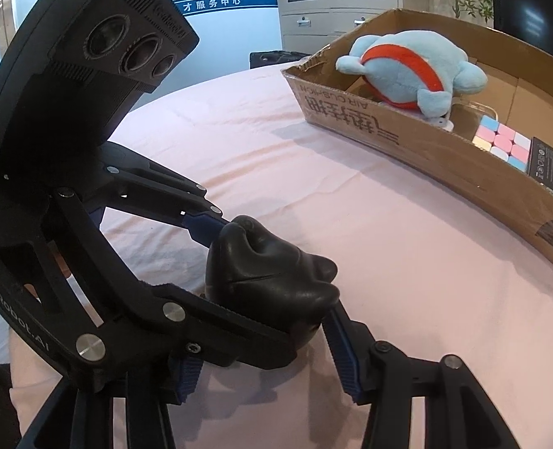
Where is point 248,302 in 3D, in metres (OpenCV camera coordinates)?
(-0.009, 0.026, 0.084)

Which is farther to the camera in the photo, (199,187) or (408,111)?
(408,111)

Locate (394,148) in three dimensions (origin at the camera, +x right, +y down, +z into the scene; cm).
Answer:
(12.8, -8.1, 24.6)

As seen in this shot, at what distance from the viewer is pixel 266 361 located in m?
0.08

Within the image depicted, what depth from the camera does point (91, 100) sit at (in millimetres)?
69

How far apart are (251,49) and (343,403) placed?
1.71m

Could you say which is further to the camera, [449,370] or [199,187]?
[199,187]

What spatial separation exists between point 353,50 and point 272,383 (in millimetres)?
366

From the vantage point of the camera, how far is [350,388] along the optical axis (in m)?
0.07

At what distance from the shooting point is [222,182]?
0.25 metres

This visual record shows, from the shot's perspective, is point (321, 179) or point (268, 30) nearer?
point (321, 179)

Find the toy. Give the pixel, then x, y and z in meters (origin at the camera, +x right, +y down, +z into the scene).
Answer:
(264, 274), at (-0.004, 0.017, 0.088)

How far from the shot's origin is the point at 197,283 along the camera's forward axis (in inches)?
6.57

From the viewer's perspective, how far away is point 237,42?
1248 mm

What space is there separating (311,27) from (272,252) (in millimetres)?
1539

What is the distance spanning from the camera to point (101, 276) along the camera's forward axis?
58 mm

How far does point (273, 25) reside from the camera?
4.174ft

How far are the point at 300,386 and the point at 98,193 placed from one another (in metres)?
0.14
